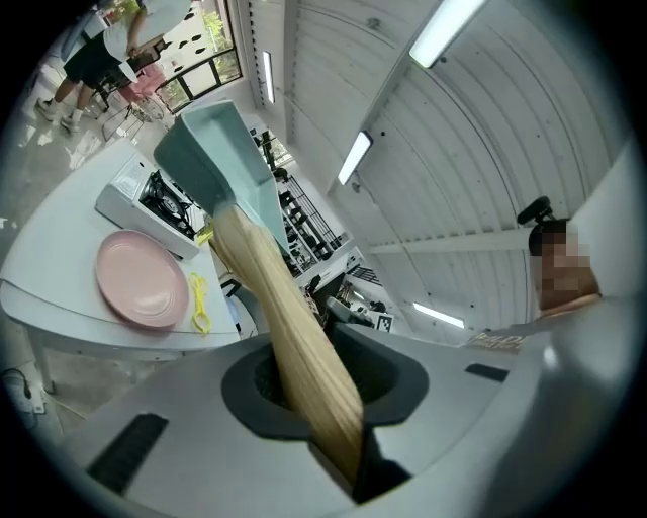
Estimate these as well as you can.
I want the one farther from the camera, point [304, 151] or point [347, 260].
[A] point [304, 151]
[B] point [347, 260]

[B]

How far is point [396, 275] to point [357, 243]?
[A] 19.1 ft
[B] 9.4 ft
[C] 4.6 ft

[C]

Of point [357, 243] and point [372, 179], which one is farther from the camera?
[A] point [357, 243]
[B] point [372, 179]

[A]

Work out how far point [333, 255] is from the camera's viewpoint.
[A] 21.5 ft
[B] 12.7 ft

[B]

